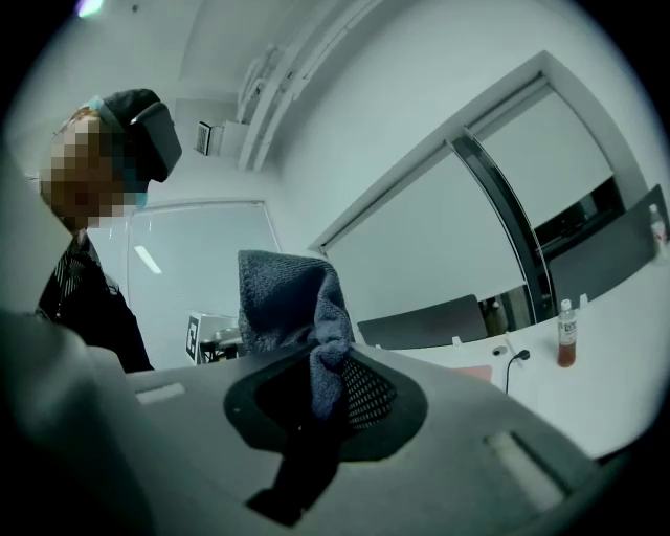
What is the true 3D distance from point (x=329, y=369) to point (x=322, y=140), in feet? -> 5.6 ft
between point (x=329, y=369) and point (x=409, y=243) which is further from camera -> Point (x=409, y=243)
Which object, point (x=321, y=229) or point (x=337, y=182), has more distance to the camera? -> Point (x=321, y=229)
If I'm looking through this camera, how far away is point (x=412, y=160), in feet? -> 2.7 ft
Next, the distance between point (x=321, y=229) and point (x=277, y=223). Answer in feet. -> 1.4 ft
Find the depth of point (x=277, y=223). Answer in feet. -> 4.5 ft
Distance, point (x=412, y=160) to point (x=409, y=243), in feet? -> 1.8 ft
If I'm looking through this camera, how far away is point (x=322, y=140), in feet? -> 4.1 ft
